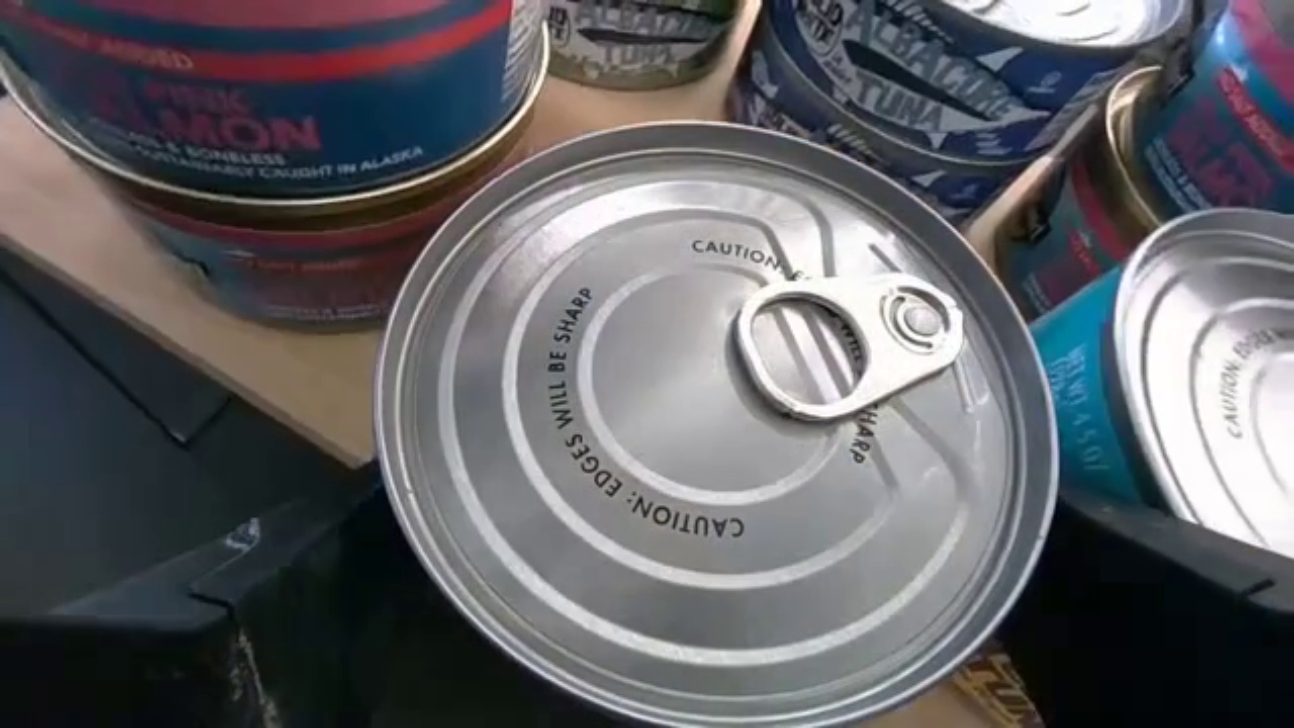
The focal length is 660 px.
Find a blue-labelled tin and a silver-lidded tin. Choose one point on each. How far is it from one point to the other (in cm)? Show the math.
Blue-labelled tin: at (1214, 385), depth ≈ 9.5 cm
Silver-lidded tin: at (708, 427), depth ≈ 8.1 cm
Offset across the image ≈ 7.6 cm
Depth offset = 9.5 - 8.1 = 1.4 cm
Total distance = sqrt(offset across the image^2 + depth offset^2) = sqrt(7.6^2 + 1.4^2) = 7.7 cm
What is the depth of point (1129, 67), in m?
0.14
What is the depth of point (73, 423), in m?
0.26
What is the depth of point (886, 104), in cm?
14.4
